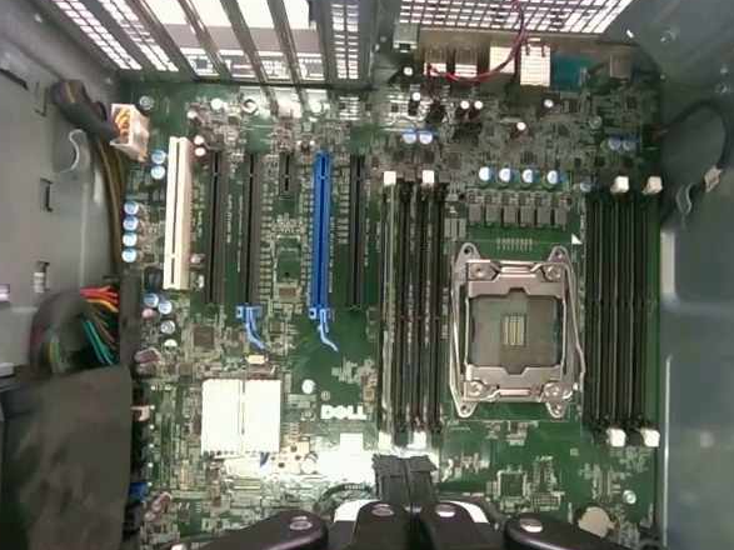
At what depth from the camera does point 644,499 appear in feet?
0.950

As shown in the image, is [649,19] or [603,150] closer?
[649,19]

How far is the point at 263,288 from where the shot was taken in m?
0.291

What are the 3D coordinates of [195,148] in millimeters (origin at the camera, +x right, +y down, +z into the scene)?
(-99, -74, 289)

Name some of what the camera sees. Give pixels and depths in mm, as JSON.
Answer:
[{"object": "motherboard", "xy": [530, 483], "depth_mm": 288}]

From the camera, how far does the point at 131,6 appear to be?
0.223 meters

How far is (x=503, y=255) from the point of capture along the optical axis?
295mm

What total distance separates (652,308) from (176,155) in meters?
0.295

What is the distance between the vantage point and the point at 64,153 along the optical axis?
24.4 centimetres

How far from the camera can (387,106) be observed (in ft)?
0.981

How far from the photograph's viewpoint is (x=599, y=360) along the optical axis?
292 millimetres

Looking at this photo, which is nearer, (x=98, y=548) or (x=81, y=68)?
(x=98, y=548)

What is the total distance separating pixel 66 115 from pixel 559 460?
32.1 cm

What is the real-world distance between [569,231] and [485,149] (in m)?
0.072

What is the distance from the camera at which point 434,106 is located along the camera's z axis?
11.07 inches

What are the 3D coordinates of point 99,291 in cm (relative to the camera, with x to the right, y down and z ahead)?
(-13.6, 0.9, 25.3)

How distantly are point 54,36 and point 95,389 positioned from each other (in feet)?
0.546
